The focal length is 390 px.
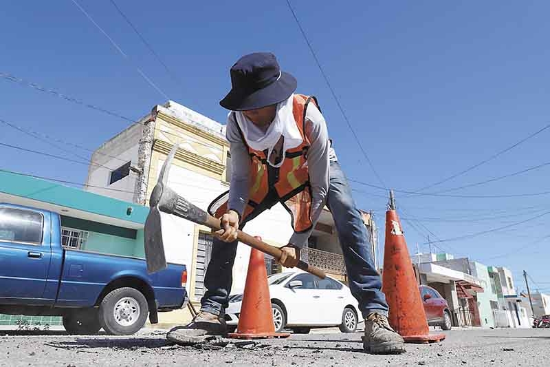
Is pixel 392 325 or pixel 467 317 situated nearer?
pixel 392 325

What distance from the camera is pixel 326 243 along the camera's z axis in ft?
68.9

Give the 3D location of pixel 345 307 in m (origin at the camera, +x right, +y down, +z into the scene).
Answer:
(1.67, 2.94, 9.21)

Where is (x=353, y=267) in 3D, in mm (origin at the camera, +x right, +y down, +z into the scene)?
(556, 592, 2740)

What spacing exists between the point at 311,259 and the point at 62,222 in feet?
35.1

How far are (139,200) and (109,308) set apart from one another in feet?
22.6

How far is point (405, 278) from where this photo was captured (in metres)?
3.46

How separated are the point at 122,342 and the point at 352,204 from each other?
196cm

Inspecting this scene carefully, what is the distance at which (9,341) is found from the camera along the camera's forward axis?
267 centimetres

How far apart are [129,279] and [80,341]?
3236 millimetres

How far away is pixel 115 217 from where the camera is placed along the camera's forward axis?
10727 mm

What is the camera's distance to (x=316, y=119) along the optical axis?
2664 mm

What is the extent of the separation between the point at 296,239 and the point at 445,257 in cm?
4324

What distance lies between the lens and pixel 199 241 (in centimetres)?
1282

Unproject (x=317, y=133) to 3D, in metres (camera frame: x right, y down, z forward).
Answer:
(0.29, -0.35, 2.67)

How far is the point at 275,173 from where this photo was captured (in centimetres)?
294

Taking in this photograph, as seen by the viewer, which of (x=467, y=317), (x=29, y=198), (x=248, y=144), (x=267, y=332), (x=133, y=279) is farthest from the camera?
(x=467, y=317)

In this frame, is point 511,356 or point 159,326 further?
point 159,326

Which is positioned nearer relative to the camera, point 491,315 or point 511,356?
point 511,356

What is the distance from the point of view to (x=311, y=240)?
21.0 m

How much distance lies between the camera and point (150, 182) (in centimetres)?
1213

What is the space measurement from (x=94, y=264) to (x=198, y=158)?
8.45 meters

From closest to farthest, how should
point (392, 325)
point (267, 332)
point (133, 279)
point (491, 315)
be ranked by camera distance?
1. point (392, 325)
2. point (267, 332)
3. point (133, 279)
4. point (491, 315)
